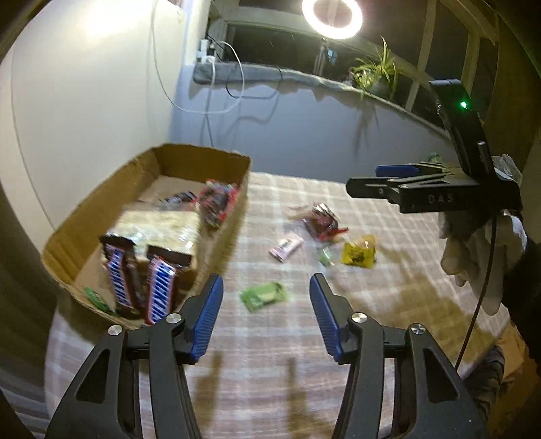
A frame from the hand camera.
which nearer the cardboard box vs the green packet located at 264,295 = green packet
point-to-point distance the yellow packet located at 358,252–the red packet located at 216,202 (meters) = 0.187
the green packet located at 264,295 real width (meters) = 0.024
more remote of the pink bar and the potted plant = potted plant
